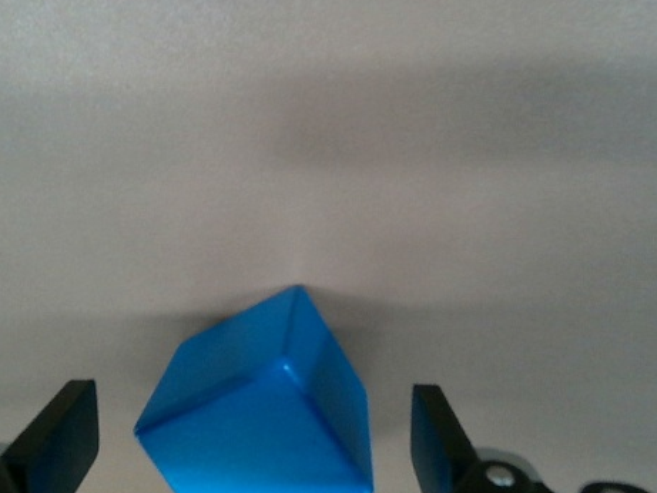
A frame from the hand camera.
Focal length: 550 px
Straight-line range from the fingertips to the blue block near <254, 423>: 28mm.
